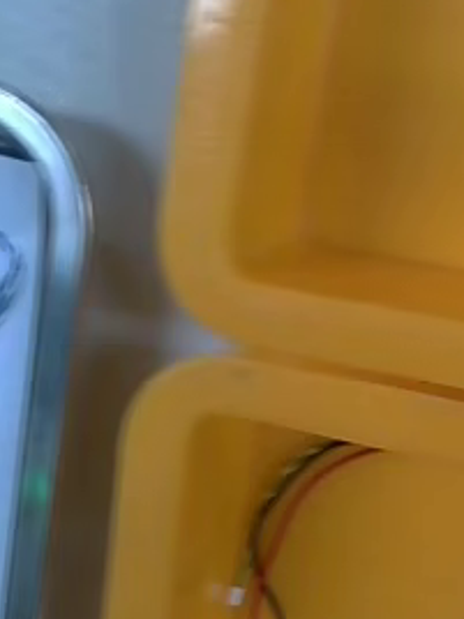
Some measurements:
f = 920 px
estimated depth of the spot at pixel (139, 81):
28 centimetres
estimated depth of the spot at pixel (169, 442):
22 centimetres
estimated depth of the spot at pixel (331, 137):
27 centimetres
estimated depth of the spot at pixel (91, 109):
29 centimetres
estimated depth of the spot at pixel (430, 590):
28 centimetres
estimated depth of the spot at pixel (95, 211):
29 centimetres
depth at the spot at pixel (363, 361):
21 centimetres
